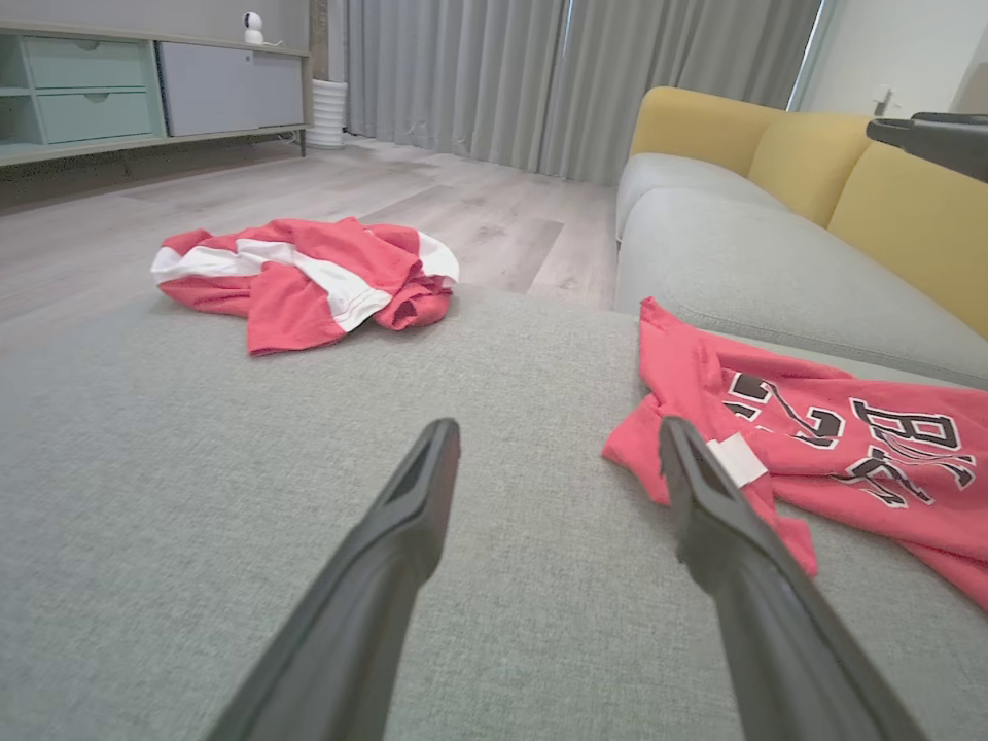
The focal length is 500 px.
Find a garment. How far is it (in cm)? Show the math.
Location: (307, 276)
Opposite edges: (176, 299), (457, 264)
Apparent size = sqrt((457 - 176)^2 + (299 - 264)^2) = 283 px
True size ≈ 21.4 cm
Depth = focal length * true size / apparent size = 500 * 21.4 / 283 = 37.8 cm
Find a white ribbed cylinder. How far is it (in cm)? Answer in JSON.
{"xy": [330, 91], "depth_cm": 278.8}
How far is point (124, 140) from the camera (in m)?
1.638
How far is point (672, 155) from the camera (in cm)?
244.7
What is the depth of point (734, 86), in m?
3.204
